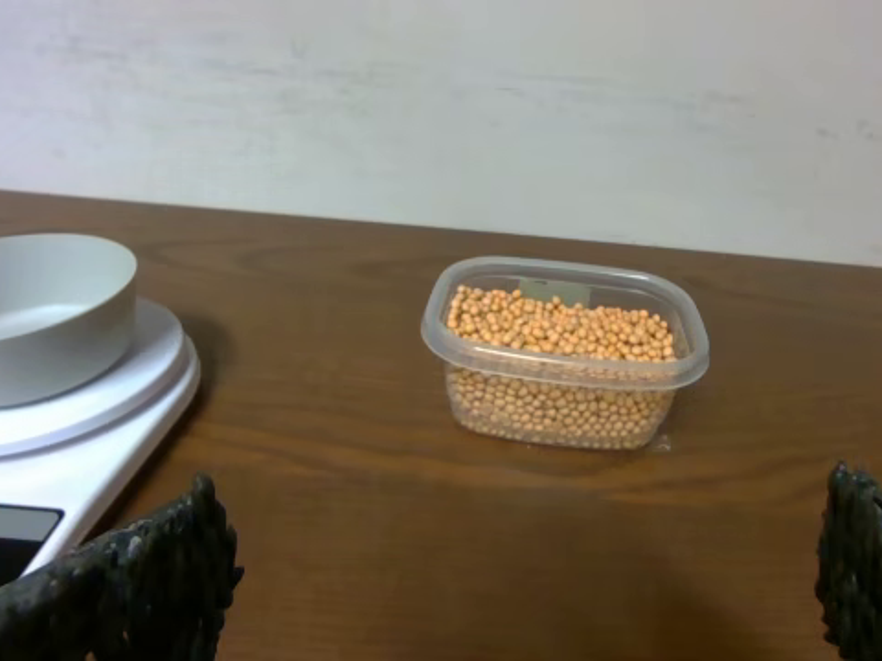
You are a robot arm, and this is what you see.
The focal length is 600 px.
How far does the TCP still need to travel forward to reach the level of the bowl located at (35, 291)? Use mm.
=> 248 mm
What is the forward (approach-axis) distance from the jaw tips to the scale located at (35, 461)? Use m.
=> 0.15 m
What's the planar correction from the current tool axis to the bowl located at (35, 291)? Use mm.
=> left: 281 mm, down: 52 mm
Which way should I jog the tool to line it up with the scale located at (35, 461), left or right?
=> left
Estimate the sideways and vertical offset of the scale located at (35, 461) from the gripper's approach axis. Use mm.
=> left: 227 mm, down: 102 mm
